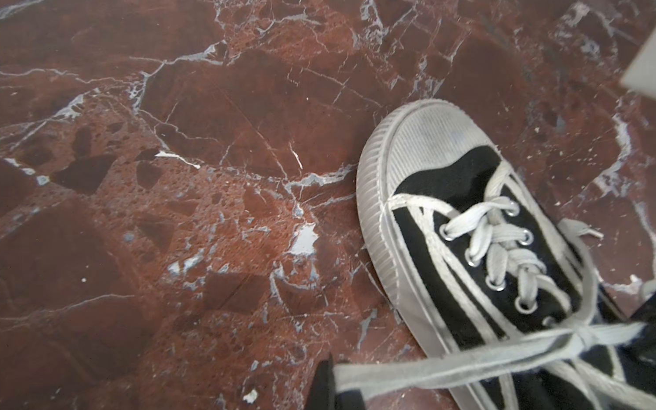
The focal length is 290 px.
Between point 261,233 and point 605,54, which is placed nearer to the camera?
point 261,233

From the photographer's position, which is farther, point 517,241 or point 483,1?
point 483,1

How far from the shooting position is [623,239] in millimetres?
208

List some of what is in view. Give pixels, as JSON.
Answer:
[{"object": "white laces", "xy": [440, 369]}]

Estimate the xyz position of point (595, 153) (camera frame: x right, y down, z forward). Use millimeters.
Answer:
(220, -39, 237)

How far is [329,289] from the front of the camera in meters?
0.167

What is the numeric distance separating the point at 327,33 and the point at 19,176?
22.0cm

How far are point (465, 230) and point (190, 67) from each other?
20.6cm

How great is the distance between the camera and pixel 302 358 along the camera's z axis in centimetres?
15.2

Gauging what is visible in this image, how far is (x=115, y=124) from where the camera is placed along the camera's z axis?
188mm

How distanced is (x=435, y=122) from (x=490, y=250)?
7.4 centimetres

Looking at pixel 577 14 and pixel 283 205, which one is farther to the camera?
pixel 577 14

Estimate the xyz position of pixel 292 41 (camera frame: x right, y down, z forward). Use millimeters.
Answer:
(-28, -121, 236)

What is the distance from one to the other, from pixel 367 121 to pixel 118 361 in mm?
195

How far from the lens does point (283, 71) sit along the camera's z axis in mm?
223

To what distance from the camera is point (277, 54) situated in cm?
22.9

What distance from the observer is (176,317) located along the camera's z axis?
5.99 inches

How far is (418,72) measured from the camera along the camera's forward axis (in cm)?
24.3
